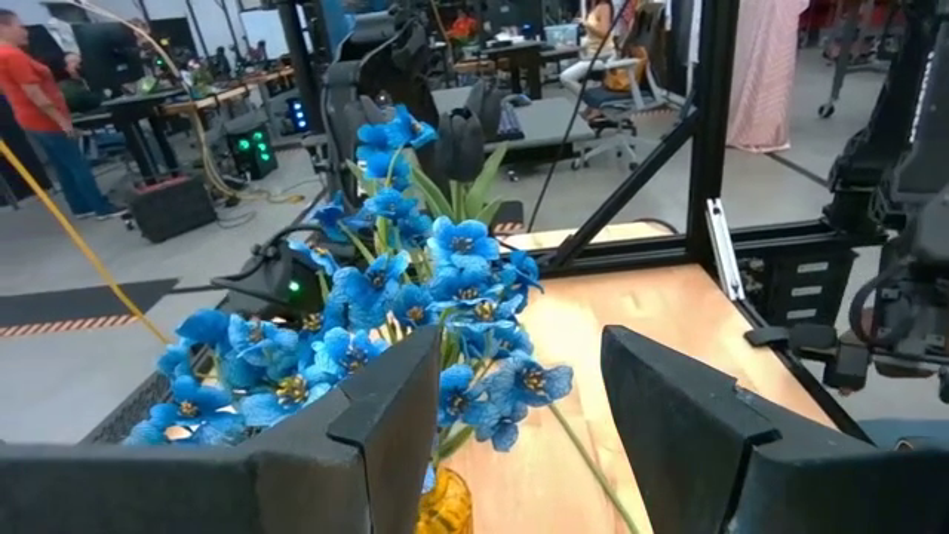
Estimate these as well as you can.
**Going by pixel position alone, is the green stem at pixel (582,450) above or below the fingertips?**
below

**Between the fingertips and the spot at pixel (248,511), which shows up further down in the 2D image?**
the spot at pixel (248,511)

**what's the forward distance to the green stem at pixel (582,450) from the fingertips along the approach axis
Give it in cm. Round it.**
29

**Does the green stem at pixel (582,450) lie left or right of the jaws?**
right

